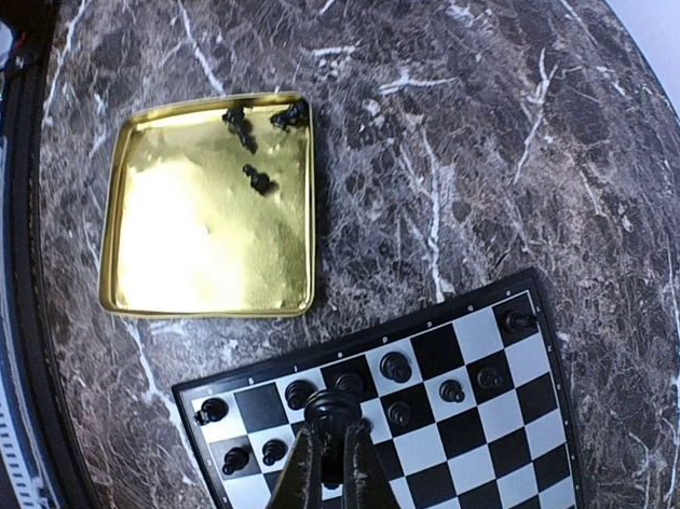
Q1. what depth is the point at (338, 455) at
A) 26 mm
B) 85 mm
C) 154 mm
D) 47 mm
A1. B

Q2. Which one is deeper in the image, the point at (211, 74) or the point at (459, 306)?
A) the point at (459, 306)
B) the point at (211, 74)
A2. B

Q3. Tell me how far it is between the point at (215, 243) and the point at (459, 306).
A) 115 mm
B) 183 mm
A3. B

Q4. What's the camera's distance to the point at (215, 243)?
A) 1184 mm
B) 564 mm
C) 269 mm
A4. C

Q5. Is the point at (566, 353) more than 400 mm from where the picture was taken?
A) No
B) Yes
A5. A

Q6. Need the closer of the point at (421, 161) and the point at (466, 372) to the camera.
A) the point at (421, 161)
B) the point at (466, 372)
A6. B

